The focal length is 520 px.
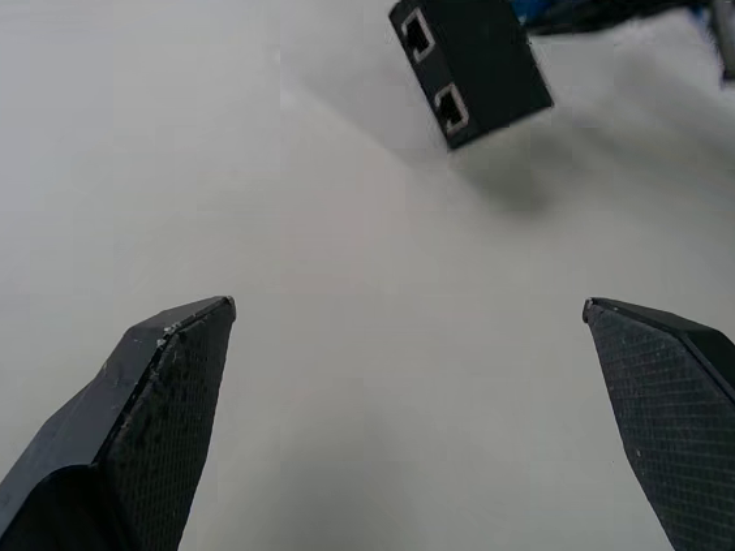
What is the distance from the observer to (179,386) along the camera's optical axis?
0.239ft

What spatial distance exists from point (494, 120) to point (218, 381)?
153 mm

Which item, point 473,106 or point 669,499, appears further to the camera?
point 473,106

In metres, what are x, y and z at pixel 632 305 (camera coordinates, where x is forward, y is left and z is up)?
(0.094, -0.048, -0.005)

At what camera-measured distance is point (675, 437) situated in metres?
0.072

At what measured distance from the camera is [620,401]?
90 mm

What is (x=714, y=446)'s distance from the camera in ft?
0.210

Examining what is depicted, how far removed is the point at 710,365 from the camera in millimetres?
68

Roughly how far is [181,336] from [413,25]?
173 mm

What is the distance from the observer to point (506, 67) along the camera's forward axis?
0.681 feet

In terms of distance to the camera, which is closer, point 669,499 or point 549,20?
point 669,499

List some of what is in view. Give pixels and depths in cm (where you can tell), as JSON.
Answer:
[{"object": "small black box", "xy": [471, 54], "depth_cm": 20.3}, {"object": "blue Ethernet cable", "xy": [532, 5]}]

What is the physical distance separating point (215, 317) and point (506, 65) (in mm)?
171

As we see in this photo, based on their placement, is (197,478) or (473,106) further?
(473,106)

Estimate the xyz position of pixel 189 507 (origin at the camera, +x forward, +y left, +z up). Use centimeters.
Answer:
(7.6, 2.7, -3.5)

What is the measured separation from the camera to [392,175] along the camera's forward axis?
0.212 m

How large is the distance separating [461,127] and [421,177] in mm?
27

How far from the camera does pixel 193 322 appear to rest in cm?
8.0
